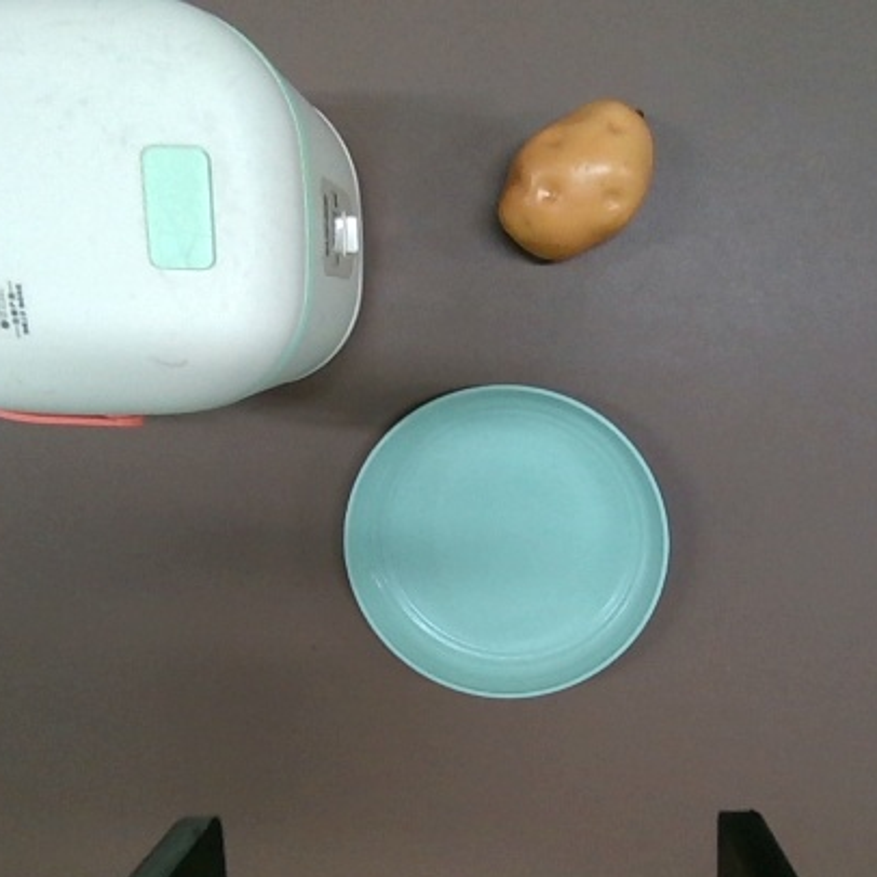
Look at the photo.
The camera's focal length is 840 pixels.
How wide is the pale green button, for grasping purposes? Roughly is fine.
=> 1 in
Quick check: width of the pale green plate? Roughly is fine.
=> 8 in
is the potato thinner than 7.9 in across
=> Yep
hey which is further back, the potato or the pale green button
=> The potato
